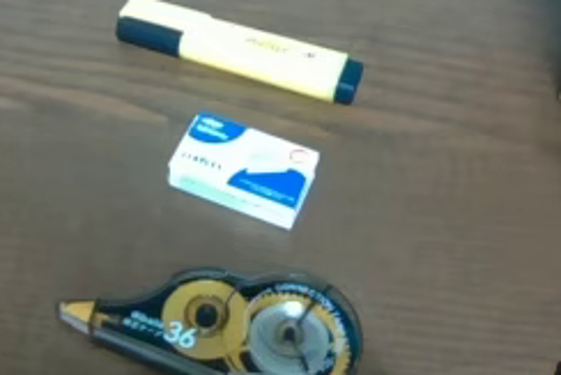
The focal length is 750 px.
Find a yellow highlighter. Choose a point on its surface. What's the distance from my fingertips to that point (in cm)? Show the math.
Where the fingertips would meet: at (196, 374), depth ≈ 9.5 cm
Yellow highlighter: at (306, 70), depth ≈ 33.6 cm
Forward = object depth - fingertip depth = 33.6 - 9.5 = 24.1 cm
Right of the fingertips ≈ 4.7 cm
Down from the fingertips ≈ -5.2 cm
Distance = sqrt(forward^2 + right^2 + down^2) = sqrt(24.1^2 + 4.7^2 + (-5.2)^2) = 25.1 cm
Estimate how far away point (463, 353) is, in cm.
25.2
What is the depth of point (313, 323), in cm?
24.4
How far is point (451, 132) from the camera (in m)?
0.329
